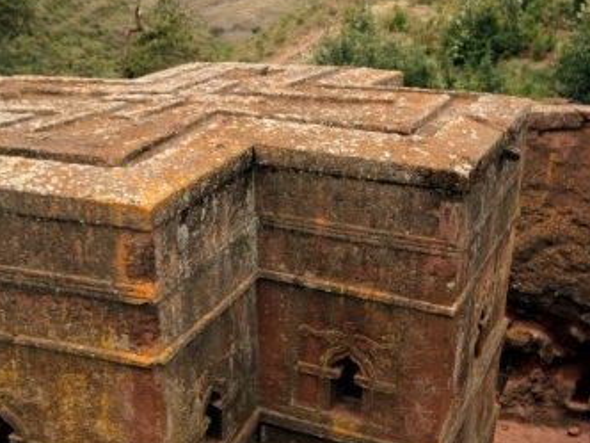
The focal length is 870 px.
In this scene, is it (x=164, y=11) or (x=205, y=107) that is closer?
(x=205, y=107)

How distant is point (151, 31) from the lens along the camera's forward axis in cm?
2599

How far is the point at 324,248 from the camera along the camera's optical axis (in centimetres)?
703

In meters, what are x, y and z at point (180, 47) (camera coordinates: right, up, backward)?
(-3.45, 5.20, -26.10)

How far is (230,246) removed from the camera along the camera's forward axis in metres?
6.73

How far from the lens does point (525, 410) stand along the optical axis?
47.0 ft

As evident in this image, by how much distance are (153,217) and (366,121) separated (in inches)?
109

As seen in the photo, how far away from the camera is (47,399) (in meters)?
6.28

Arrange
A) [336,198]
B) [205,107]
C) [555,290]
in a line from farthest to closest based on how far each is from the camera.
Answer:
[555,290] → [205,107] → [336,198]

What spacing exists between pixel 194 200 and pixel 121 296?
0.85 metres

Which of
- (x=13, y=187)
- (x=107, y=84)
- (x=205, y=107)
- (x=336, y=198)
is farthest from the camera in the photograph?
(x=107, y=84)

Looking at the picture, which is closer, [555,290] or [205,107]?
[205,107]

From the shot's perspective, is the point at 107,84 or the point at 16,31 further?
the point at 16,31

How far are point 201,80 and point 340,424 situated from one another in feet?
14.4

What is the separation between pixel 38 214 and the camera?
5.78 meters

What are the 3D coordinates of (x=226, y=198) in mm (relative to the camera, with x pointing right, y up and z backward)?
(-521, 173, -6579)

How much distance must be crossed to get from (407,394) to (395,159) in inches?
77.5

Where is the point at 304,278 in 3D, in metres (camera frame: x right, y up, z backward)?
(0.07, -0.46, -7.15)

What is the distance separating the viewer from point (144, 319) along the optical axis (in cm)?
577

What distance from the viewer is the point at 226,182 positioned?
21.4ft

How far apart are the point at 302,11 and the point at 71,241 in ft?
141

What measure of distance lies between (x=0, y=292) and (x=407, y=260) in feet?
9.97

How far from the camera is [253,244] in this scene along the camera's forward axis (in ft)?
23.4
